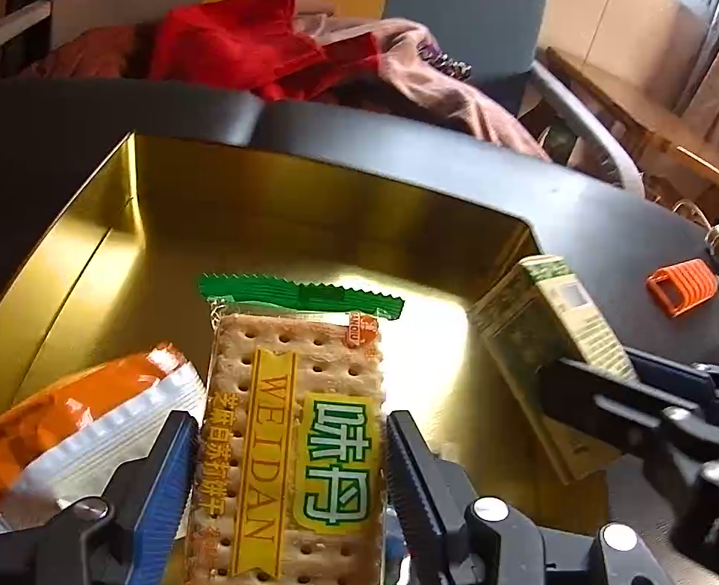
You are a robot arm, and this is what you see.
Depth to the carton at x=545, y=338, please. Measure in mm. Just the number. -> 135
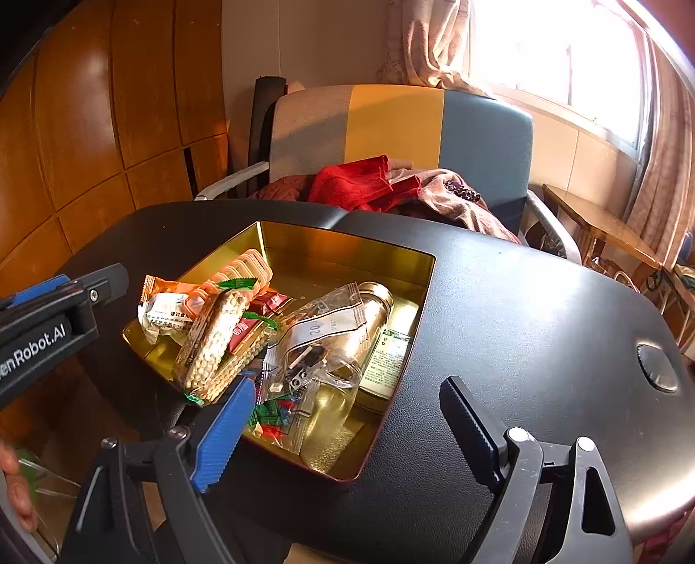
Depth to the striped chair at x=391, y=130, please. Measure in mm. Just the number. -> 870
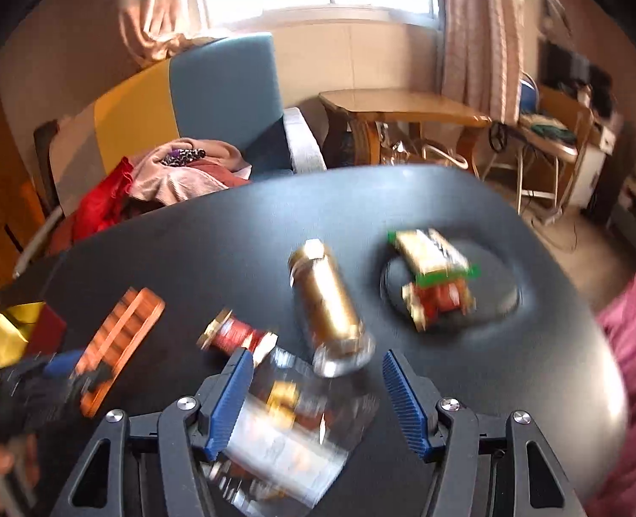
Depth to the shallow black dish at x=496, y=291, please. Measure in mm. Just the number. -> 228
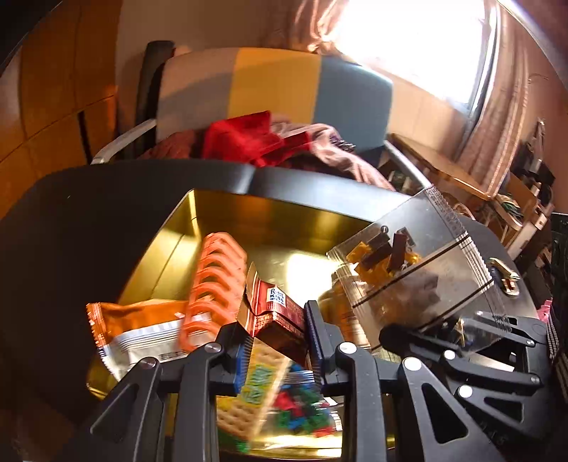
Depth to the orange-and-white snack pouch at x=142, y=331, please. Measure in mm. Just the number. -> 124
